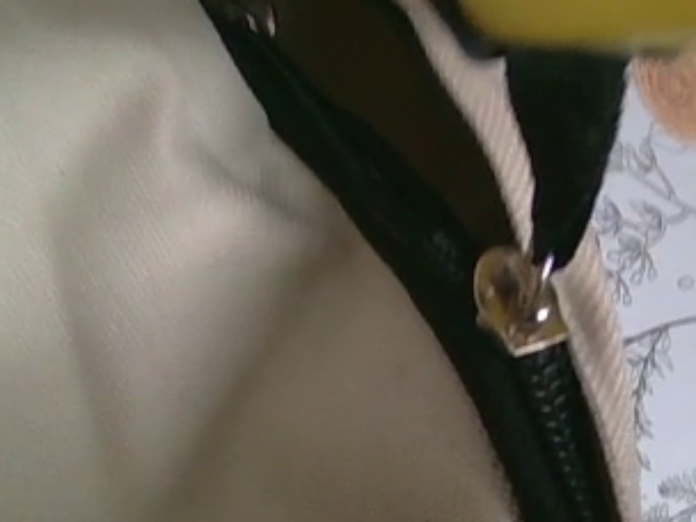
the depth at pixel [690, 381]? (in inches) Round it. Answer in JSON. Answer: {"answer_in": 9}
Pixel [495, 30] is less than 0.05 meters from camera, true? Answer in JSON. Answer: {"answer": false}
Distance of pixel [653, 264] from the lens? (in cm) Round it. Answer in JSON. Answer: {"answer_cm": 25}
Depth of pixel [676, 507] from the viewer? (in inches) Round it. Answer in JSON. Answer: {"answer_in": 9}
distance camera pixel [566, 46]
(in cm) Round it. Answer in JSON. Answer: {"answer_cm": 6}
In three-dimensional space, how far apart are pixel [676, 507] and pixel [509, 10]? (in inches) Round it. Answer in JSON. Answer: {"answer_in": 8}
